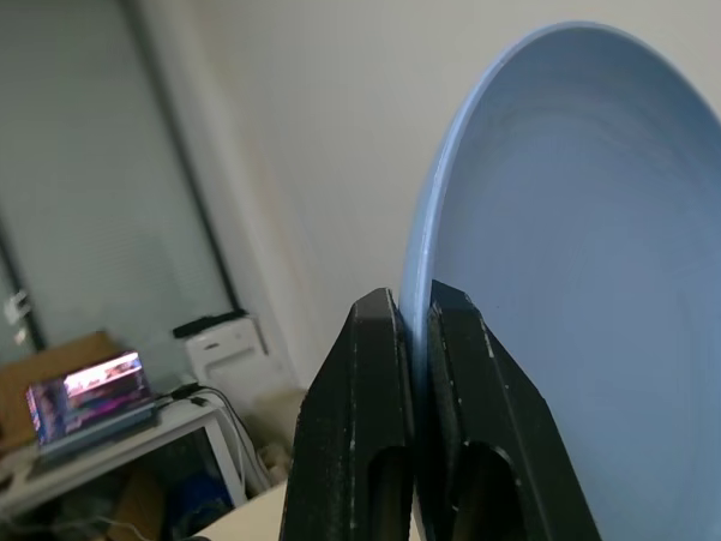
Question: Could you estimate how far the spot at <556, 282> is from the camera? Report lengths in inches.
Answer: 5 in.

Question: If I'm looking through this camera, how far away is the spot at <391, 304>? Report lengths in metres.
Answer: 0.08 m, roughly.

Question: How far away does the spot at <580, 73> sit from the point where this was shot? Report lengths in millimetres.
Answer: Maybe 140 mm.

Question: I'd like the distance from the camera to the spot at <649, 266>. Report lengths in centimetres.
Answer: 17 cm from the camera.

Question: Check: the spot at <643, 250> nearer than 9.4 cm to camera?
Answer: nope

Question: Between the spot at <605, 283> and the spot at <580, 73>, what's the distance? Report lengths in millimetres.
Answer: Around 65 mm, point to point.

